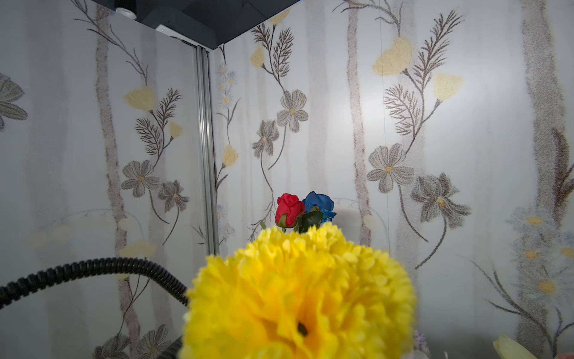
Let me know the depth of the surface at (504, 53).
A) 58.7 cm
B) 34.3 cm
B)
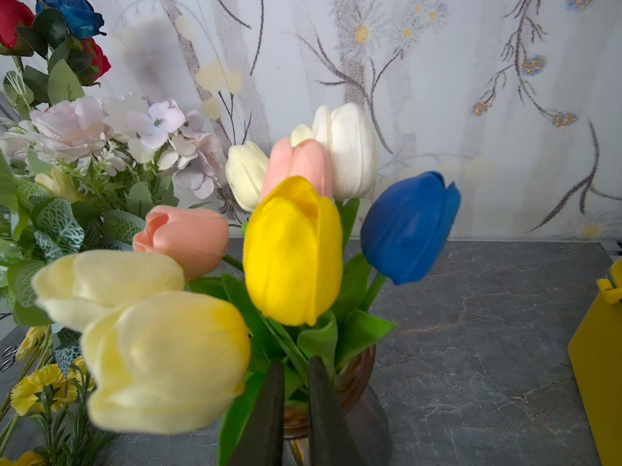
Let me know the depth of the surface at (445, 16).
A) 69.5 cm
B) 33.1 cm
B)
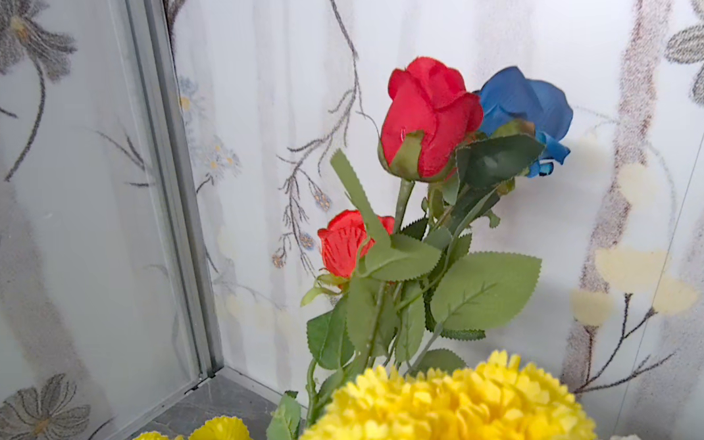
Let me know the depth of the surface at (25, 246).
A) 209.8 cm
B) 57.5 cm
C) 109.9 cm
B)
